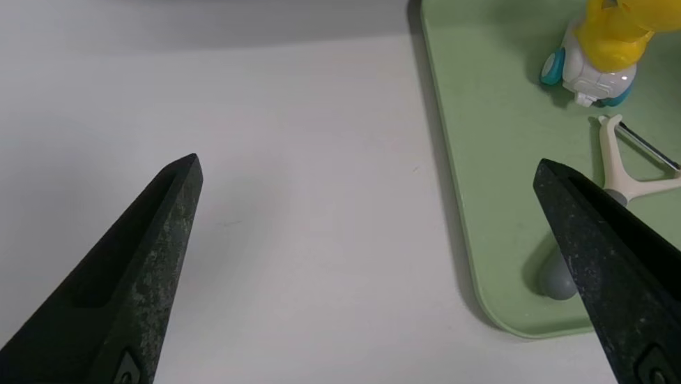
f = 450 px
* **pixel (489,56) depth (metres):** 0.34
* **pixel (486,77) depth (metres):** 0.33
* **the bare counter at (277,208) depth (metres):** 0.30
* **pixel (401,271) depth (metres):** 0.29
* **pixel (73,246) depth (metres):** 0.28
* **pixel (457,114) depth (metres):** 0.32
